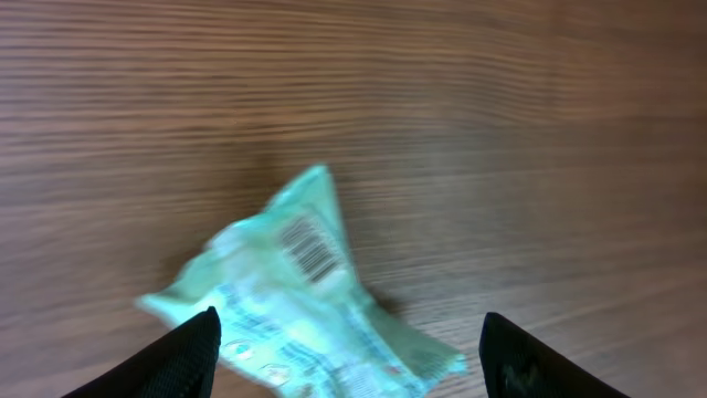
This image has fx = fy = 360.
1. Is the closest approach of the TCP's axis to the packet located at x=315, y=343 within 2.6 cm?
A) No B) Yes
A
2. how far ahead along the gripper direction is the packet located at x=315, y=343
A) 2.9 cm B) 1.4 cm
A
